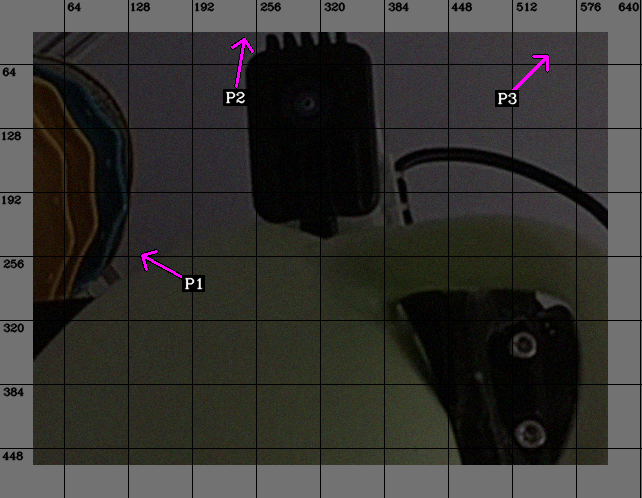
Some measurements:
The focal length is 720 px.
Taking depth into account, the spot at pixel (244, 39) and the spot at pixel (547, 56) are 31.0cm apart.
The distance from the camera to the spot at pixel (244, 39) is 72.6cm.
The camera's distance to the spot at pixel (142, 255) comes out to 74.4cm.
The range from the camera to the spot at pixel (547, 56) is 67.1cm.
